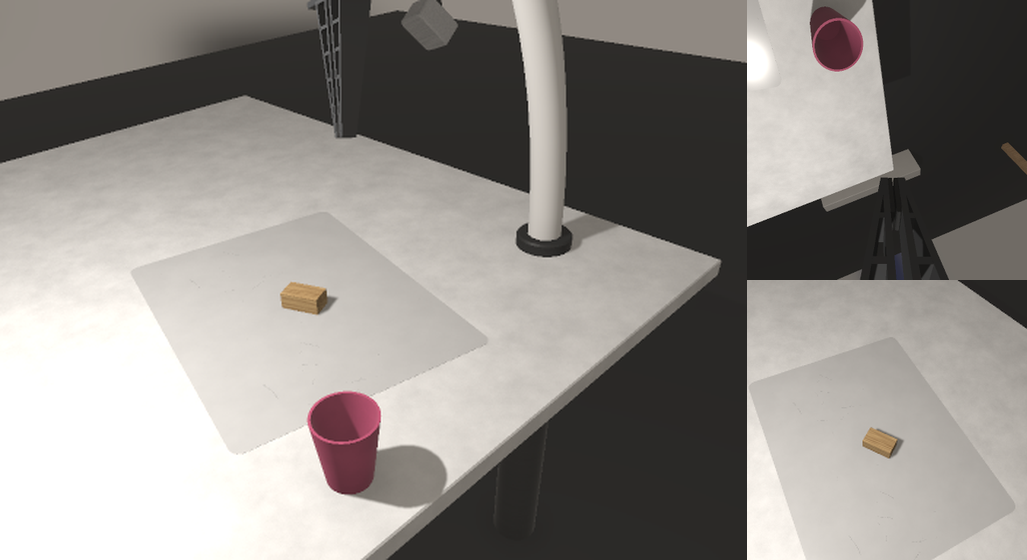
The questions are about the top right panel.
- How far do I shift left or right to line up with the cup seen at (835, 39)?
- Left by 7.6 cm
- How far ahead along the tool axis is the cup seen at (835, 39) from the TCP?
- Roughly 34.0 cm
